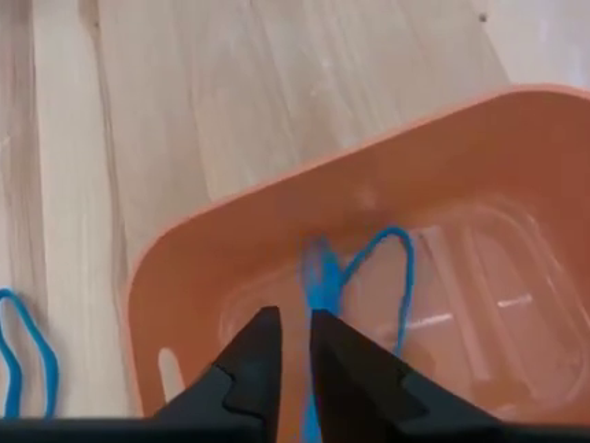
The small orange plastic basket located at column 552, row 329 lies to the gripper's right.
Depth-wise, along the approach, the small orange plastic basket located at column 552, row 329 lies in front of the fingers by 0.04 m.
